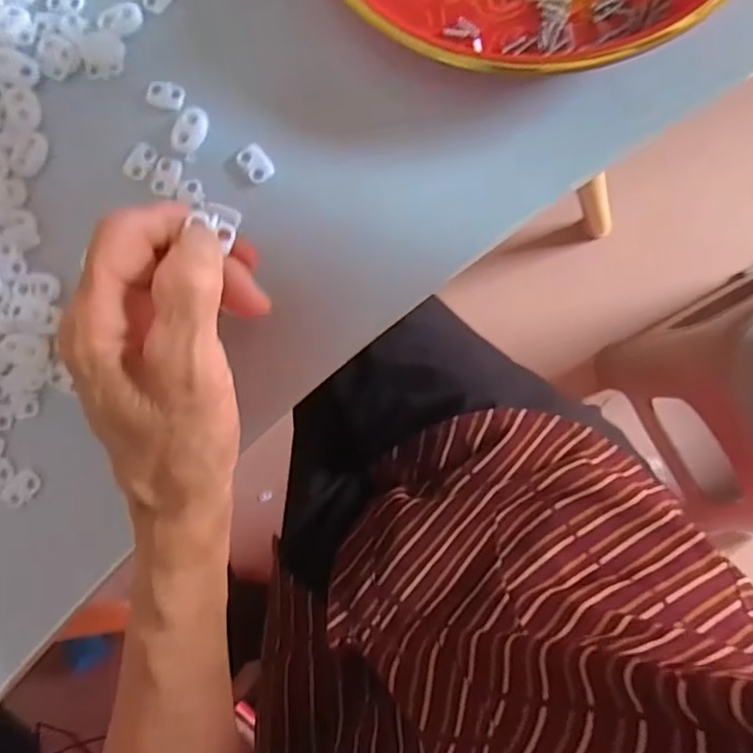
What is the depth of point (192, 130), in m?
0.292
